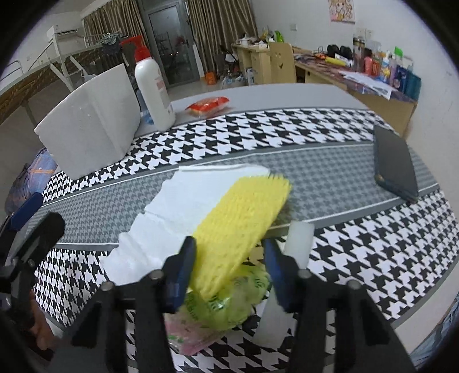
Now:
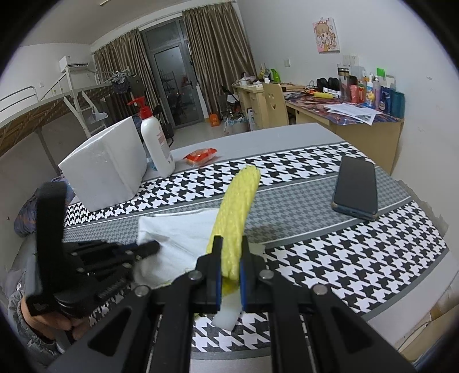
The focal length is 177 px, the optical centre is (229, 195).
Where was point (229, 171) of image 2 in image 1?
[248, 123]
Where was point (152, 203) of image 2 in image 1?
[147, 163]
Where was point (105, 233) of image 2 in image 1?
[89, 206]
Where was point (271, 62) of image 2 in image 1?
[275, 24]
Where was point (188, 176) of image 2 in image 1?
[193, 129]
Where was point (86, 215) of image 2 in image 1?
[69, 185]
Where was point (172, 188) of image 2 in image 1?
[174, 144]
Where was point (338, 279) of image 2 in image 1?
[390, 268]
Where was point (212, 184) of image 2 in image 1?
[227, 138]
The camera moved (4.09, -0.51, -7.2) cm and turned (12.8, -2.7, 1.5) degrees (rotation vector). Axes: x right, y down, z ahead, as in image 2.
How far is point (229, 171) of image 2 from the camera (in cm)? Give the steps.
In image 1: (248, 123)
Lens distortion: too large to triangulate
Estimated depth ≈ 36.1 cm
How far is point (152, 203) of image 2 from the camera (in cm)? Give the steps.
In image 1: (147, 163)
Lens distortion: too large to triangulate
Estimated depth ≈ 33.2 cm
